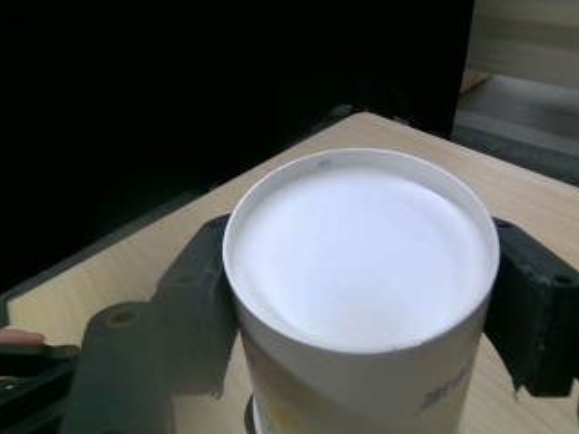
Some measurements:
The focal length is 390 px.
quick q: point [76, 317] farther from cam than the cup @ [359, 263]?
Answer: Yes
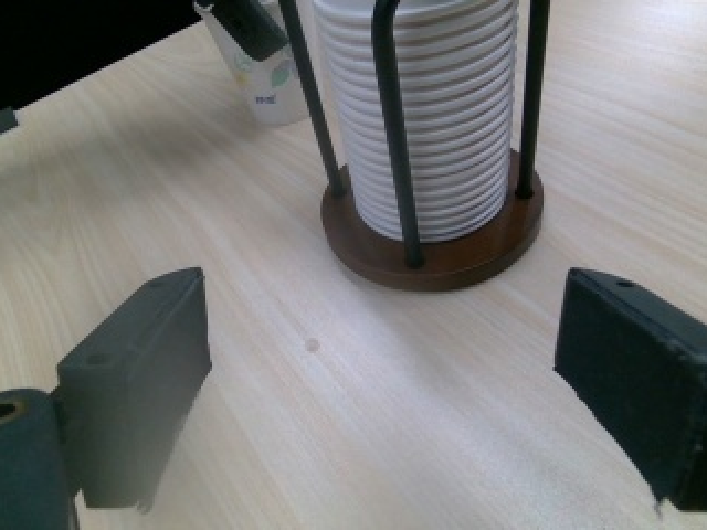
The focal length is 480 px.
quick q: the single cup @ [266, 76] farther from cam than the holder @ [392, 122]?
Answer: Yes
